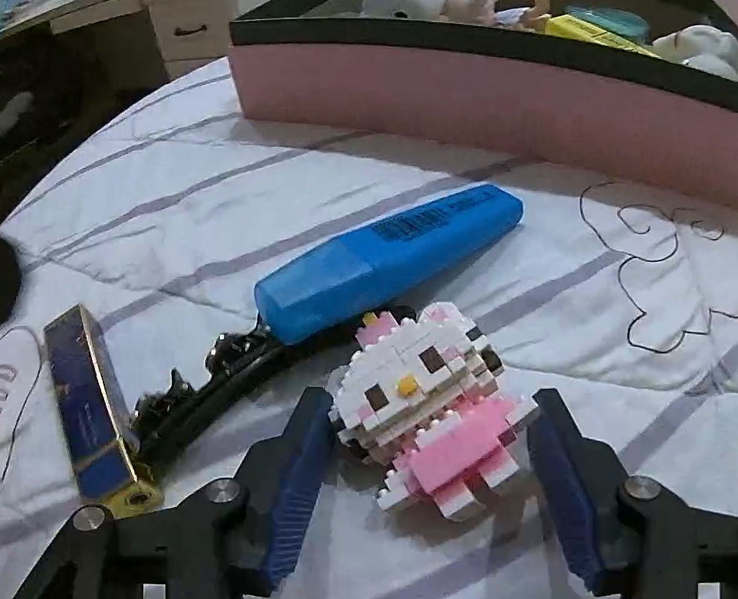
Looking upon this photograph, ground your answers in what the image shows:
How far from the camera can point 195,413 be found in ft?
0.40

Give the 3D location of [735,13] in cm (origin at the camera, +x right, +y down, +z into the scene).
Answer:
(91.5, -74.1, 76.7)

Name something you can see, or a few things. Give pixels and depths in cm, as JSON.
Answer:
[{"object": "blue marker", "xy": [392, 256], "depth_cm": 13.2}, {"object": "dark blue flat packet", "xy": [90, 409], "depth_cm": 11.8}, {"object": "black hair clip", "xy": [208, 394], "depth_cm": 12.4}]

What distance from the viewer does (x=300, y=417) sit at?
0.10m

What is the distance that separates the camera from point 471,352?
10.6 cm

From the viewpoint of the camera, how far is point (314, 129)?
0.738 ft

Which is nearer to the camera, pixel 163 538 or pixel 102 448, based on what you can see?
pixel 163 538

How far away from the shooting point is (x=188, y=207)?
19.3 centimetres

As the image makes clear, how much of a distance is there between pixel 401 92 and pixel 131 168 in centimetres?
14.7

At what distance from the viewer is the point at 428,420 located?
0.10 meters

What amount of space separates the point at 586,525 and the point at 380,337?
65mm

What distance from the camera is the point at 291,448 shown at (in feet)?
0.31

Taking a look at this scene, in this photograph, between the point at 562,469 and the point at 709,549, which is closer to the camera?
the point at 709,549

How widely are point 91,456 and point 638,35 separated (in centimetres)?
33.0

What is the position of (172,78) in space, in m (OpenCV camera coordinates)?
(-0.540, -0.576, 1.087)

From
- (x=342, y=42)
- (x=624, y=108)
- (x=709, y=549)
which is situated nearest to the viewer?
(x=709, y=549)

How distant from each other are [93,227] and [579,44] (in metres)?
0.23

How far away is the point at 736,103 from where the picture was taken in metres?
0.13
